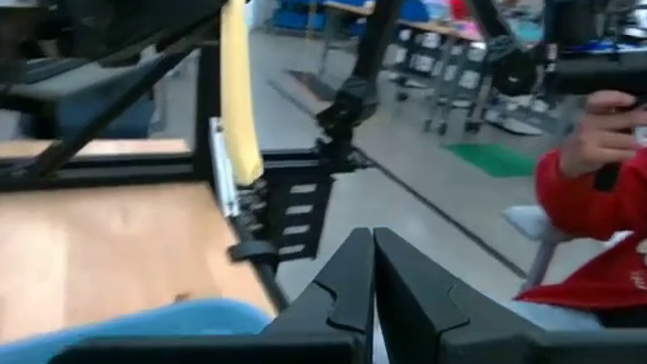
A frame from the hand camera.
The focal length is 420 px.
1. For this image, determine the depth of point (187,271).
47.5 centimetres.
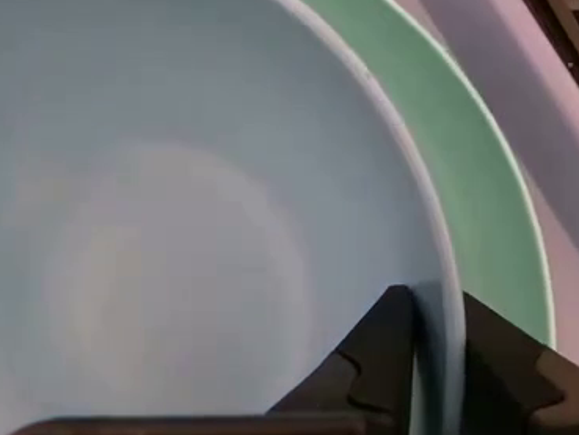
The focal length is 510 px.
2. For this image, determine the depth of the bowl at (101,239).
14.1 centimetres.
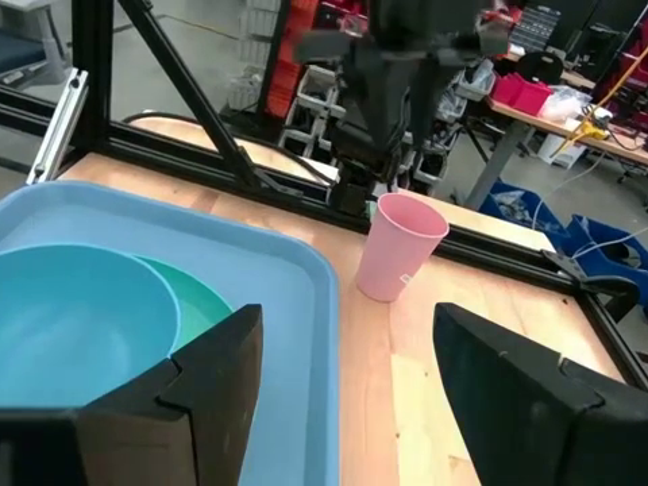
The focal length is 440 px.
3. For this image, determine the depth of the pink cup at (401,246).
45.5 centimetres.
